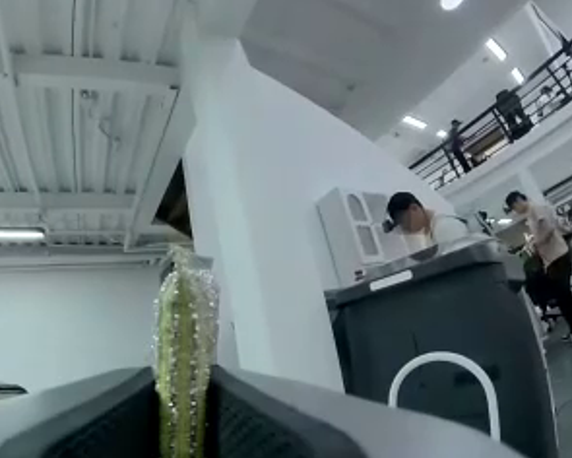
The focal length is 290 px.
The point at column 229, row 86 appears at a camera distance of 118 centimeters.
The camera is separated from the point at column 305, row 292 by 95 centimeters.
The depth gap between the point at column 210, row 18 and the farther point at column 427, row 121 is 455 centimeters.
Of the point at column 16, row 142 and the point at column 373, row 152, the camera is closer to the point at column 16, row 142.
